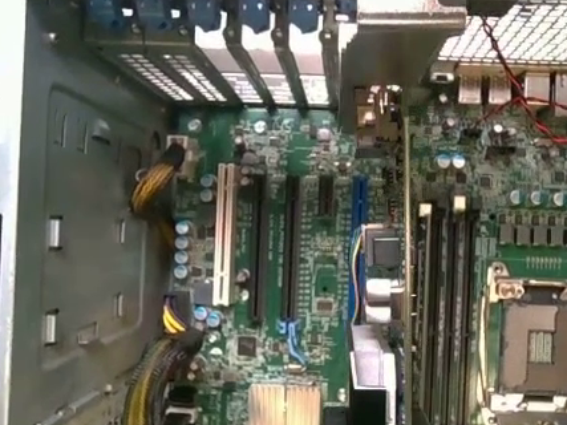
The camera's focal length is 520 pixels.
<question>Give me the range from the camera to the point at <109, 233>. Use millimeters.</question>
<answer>268</answer>
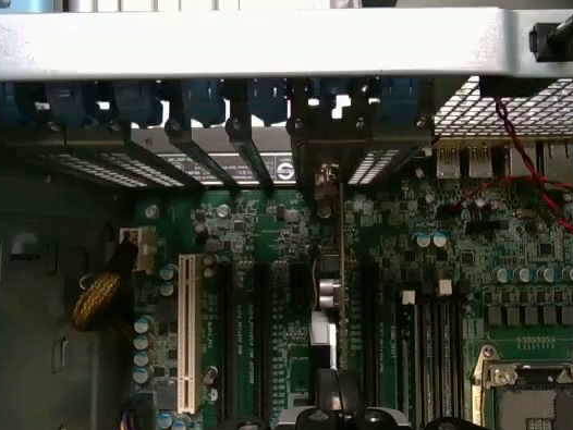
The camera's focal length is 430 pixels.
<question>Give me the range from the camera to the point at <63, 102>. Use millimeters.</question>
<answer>133</answer>
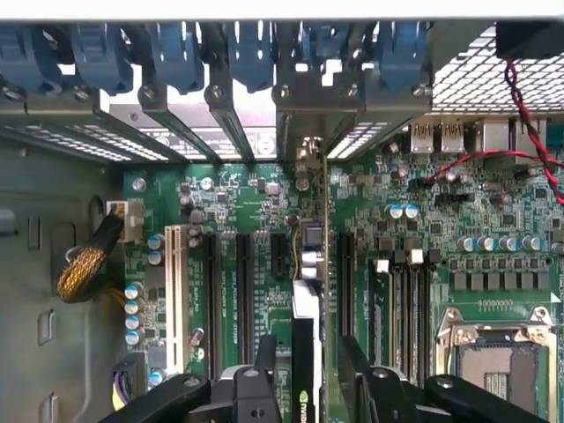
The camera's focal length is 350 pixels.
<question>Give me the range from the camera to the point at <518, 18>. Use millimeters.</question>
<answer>64</answer>
